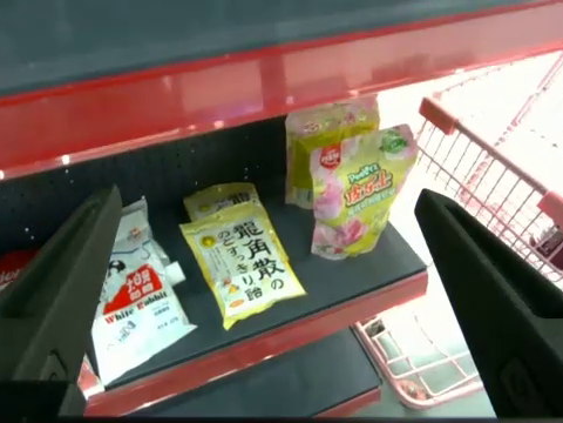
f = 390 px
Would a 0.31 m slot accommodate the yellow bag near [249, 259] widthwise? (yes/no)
Yes
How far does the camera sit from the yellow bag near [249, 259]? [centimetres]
58.1 cm from the camera.
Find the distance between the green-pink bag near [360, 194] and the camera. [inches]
21.4 in.
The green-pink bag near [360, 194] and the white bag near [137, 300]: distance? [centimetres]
Roughly 34.2 cm.
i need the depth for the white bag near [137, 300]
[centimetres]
Around 52.5 cm.
